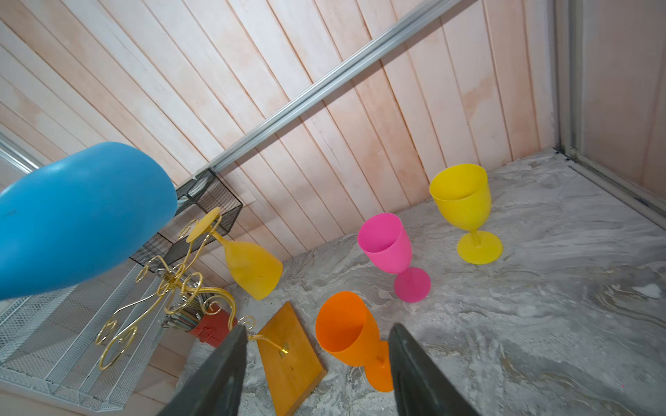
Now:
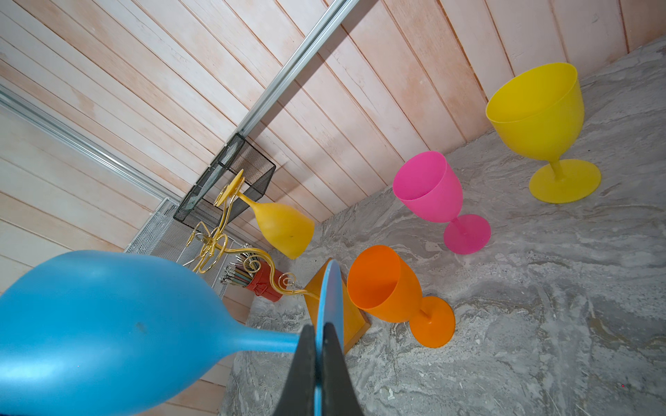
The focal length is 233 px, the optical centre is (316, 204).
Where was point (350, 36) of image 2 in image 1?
[327, 108]
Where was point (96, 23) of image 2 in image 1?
[74, 38]
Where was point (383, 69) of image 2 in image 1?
[351, 138]
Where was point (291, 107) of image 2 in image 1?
[266, 154]
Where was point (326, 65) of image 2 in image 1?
[304, 125]
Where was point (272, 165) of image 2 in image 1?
[238, 203]
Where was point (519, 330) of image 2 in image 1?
[454, 370]
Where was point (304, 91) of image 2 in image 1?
[281, 142]
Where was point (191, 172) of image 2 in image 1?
hidden
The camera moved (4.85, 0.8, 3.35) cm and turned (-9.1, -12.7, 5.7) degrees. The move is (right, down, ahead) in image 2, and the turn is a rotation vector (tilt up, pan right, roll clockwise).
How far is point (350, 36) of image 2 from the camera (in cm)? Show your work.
Match in image 1: (327, 108)
Lens distortion: small, but non-square pixels can throw off triangulation
Estimated depth ≈ 45.1 cm
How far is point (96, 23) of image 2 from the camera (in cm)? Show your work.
Match in image 1: (74, 38)
Lens distortion: small, but non-square pixels can throw off triangulation
Estimated depth ≈ 51.9 cm
